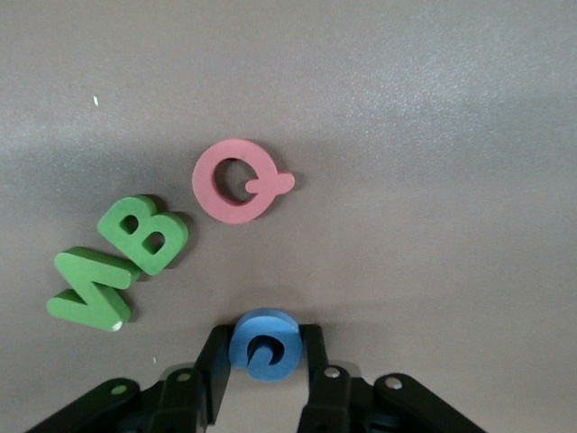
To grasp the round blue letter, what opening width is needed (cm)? I'd say 3.1 cm.
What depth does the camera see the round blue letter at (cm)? It's 14.8 cm away.
